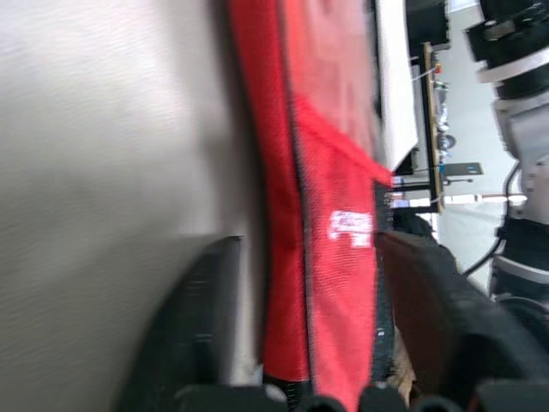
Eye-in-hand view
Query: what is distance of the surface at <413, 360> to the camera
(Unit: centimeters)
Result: About 8.6 centimeters.
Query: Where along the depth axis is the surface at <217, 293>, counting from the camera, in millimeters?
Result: About 79 millimeters.
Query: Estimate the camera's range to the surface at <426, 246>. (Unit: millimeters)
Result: About 89 millimeters.
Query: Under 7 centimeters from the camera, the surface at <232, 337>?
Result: No.
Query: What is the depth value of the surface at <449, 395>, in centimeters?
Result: About 7.2 centimeters.
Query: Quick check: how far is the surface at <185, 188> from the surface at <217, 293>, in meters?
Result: About 0.037 meters.
